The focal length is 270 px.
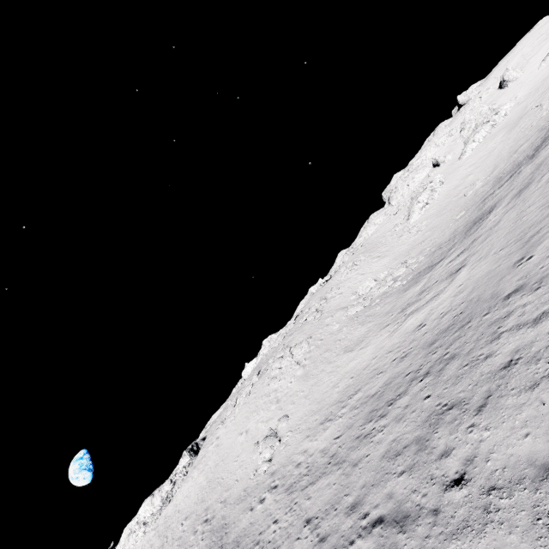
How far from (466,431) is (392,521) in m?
3.49

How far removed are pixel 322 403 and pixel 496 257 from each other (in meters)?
15.8

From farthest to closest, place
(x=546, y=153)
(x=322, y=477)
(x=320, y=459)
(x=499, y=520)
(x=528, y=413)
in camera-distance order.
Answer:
(x=546, y=153) > (x=320, y=459) > (x=322, y=477) > (x=528, y=413) > (x=499, y=520)

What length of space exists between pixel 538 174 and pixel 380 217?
41765 millimetres

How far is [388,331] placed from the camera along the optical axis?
22531mm

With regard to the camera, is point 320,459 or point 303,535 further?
point 320,459

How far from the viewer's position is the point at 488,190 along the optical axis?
31.7 metres

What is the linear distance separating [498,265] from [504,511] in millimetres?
13173

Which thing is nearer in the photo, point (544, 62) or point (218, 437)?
point (218, 437)

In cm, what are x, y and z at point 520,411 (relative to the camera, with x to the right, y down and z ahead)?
(665, 370, 743)

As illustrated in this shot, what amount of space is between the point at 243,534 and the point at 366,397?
10849 millimetres

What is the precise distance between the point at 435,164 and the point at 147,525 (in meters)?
73.9

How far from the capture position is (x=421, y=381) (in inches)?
506

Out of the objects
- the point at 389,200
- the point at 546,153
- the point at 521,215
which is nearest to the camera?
the point at 521,215

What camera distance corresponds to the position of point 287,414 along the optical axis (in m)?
25.2

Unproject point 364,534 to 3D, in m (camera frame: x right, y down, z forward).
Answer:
(2.84, 8.25, 8.70)

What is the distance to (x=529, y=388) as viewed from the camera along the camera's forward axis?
7754mm

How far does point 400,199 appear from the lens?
201 ft

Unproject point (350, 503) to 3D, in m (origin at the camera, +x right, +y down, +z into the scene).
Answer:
(2.91, 8.79, 10.52)

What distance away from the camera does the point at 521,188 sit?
22328mm

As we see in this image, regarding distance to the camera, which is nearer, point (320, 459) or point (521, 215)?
point (320, 459)

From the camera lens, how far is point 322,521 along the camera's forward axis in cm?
1124

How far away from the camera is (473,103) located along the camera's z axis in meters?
59.0
